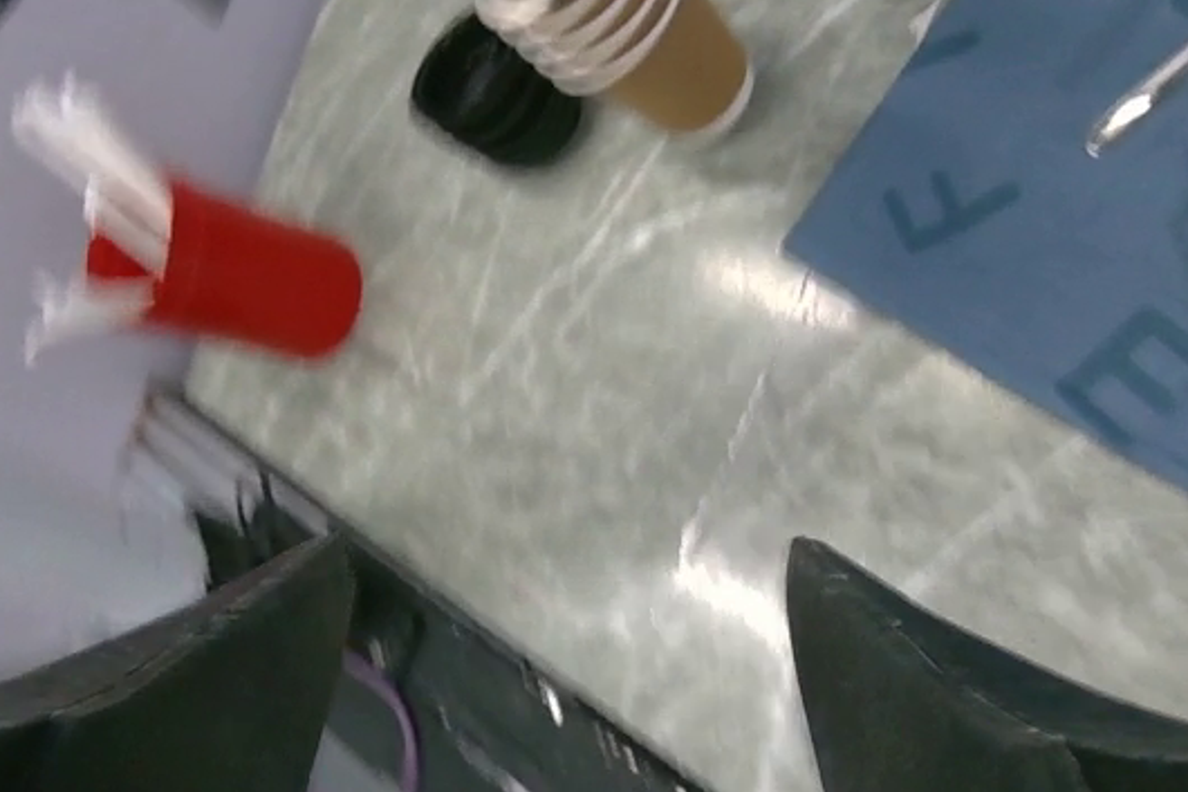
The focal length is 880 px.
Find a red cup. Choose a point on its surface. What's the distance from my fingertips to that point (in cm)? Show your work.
Where the fingertips would meet: pixel (563, 560), depth: about 14.9 cm
Red cup: pixel (256, 281), depth: about 59.2 cm
Ahead = object depth - fingertip depth = 59.2 - 14.9 = 44.3 cm
Right of the fingertips: about -22.3 cm
Down from the fingertips: about -13.2 cm
Distance = sqrt(ahead^2 + right^2 + down^2) = sqrt(44.3^2 + (-22.3)^2 + (-13.2)^2) = 51.3 cm
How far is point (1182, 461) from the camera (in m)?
0.372
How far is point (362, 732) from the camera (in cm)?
61.5
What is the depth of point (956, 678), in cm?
8.7
